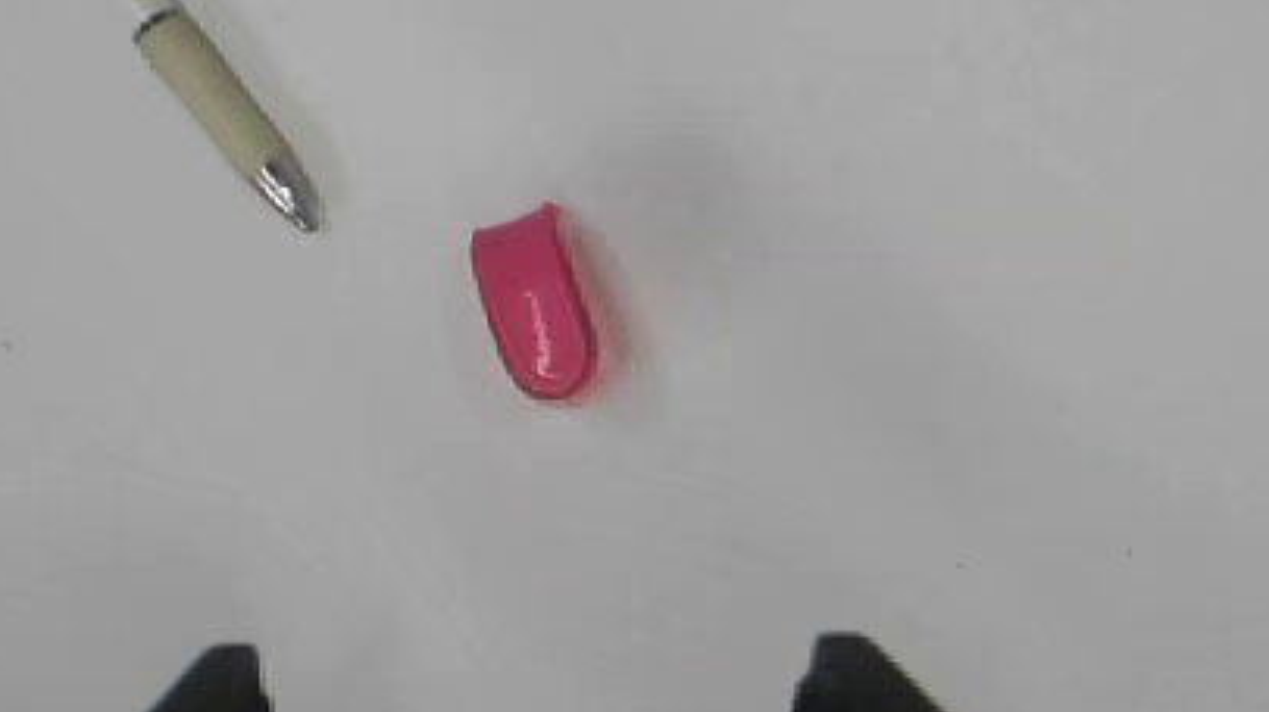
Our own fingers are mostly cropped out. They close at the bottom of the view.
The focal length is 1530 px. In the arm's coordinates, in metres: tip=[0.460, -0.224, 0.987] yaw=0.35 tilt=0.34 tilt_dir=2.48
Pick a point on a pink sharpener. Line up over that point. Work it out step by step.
Pink sharpener: at (539, 304)
Going straight down, the gripper lands at: (684, 356)
Offset right in the picture ≈ -0.025 m
Offset up in the picture ≈ 0.013 m
Picture right, in the arm's axes = (cos(yaw), sin(yaw)) = (cos(0.35), sin(0.35)) = (0.939, 0.343)
Picture up, in the arm's axes = (-sin(yaw), cos(yaw)) = (-0.343, 0.939)
Move = offset right · picture right + offset up · picture up = -0.025 · (0.939, 0.343) + 0.013 · (-0.343, 0.939) = (-0.028, 0.004) m
Target = tip + move = (0.460, -0.224) + (-0.028, 0.004) = (0.432, -0.220) m
Length of the move = √((-0.028)² + 0.004²) = 0.028 m
Lined up to begin with (within 0.02 m)? 0.028 ≥ 0.02, so no
